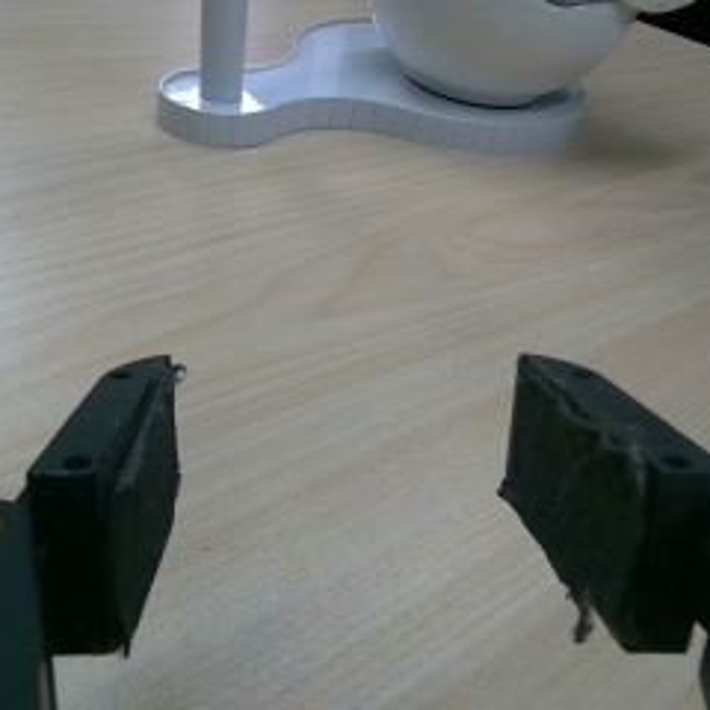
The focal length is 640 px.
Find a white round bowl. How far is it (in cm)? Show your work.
Location: (489, 51)
Edge pixels: (394, 53), (607, 53)
Size in pixels = 607 - 394 = 213 px
True size ~ 9.9 cm
Distance = focal length * true size / size in pixels = 640 * 9.9 / 213 = 29.7 cm
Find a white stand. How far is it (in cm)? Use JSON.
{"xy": [338, 87], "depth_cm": 31.9}
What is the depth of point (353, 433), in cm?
17.2
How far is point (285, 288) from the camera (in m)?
0.21
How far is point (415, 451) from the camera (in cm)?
17.0
